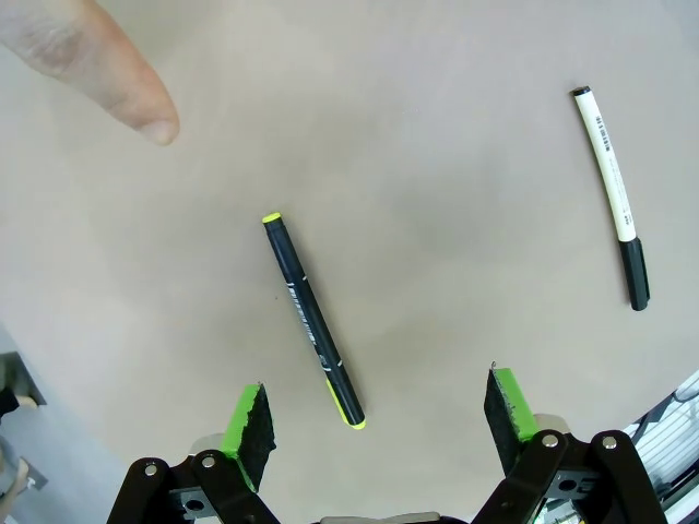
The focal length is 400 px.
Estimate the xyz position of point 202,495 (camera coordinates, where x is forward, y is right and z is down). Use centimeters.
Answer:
(9.0, -3.9, 6.2)

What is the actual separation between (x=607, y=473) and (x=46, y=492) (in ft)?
8.997

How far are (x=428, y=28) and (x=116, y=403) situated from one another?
0.295m

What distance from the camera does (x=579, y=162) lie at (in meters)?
0.179

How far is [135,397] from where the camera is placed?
22.9cm

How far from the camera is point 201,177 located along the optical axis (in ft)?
0.602

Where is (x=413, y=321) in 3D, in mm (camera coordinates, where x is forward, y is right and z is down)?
(208, 35, 29)

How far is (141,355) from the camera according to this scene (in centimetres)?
21.7

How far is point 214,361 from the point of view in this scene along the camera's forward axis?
21.7 cm

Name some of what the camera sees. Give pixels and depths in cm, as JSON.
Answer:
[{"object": "white marker", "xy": [612, 195], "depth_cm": 17.9}, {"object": "slim black pen", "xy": [315, 319], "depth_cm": 19.8}]

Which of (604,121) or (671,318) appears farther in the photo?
(671,318)

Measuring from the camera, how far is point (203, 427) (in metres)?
0.235

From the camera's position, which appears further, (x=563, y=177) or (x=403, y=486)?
(x=403, y=486)

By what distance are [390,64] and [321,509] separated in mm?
296

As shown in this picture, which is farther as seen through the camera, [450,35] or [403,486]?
[403,486]

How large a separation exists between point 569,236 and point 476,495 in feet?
0.669

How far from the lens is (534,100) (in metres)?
0.170

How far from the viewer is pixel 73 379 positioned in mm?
226
